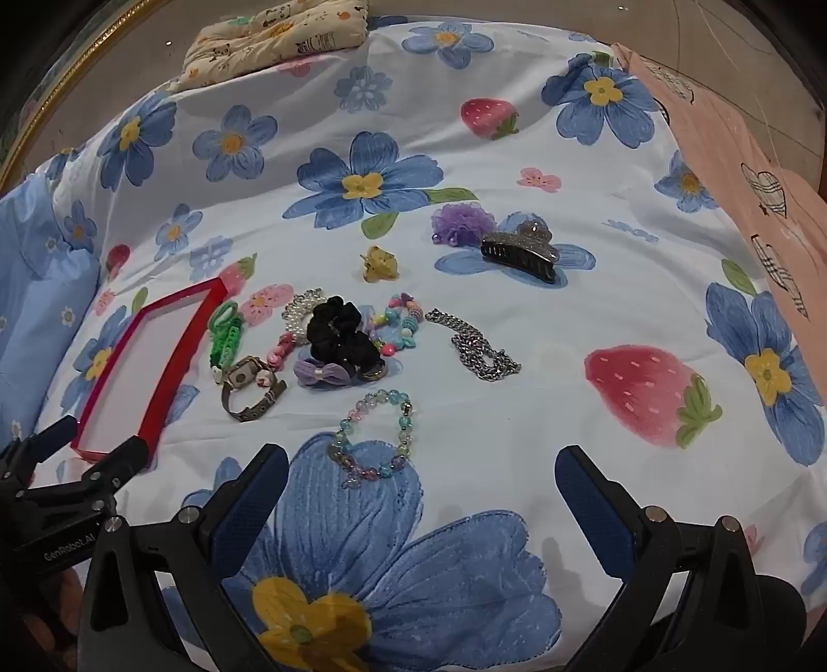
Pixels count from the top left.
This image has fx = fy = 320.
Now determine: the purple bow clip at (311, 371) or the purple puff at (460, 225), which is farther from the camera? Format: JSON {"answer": "purple puff"}
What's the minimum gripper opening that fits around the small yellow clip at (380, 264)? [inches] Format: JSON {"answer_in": 1.3}
